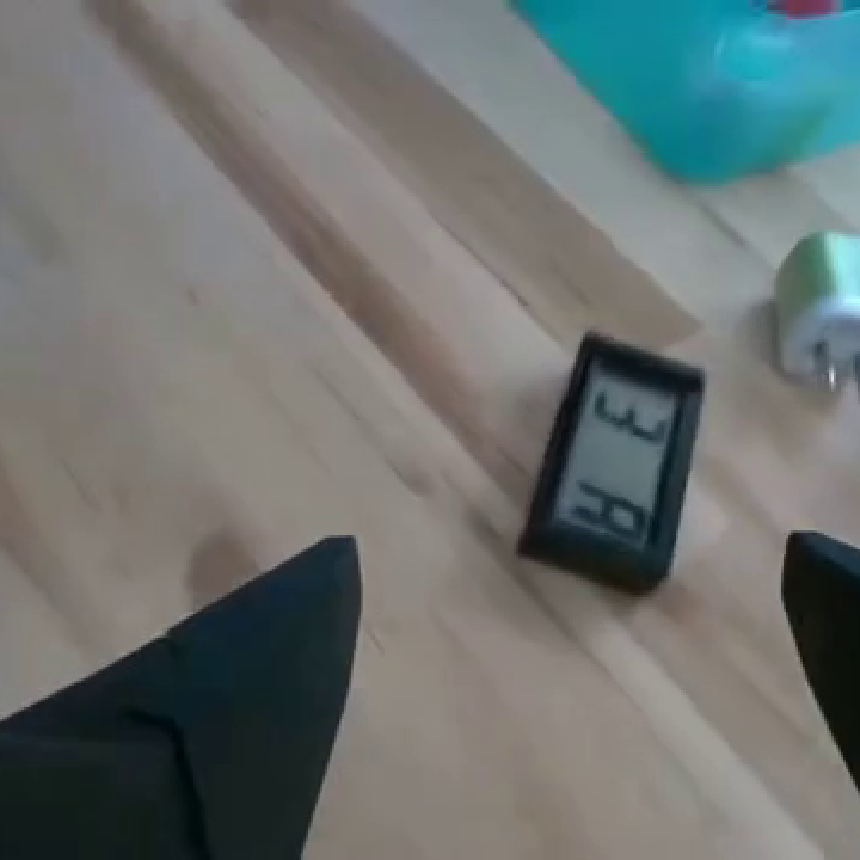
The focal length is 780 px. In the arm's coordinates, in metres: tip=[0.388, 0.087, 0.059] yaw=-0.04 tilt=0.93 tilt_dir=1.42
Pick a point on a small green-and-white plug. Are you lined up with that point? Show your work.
Small green-and-white plug: pixel (837, 299)
Going straight down, the gripper lands at: (516, 689)
Gap right in the picture ~ 0.086 m
Gap up in the picture ~ 0.102 m
Picture right, in the arm's axes = (cos(yaw), sin(yaw)) = (cos(-0.04), sin(-0.04)) = (0.999, -0.040)
Picture up, in the arm's axes = (-sin(yaw), cos(yaw)) = (0.040, 0.999)
Move = gap right * picture right + gap up * picture up = 0.086 * (0.999, -0.040) + 0.102 * (0.040, 0.999) = (0.090, 0.098) m
Target = tip + move = (0.388, 0.087) + (0.090, 0.098) = (0.478, 0.185) m
Length of the move = sqrt(0.090**2 + 0.098**2) = 0.133 m
Lined up (within 0.02 m)? 0.133 >= 0.02, so no
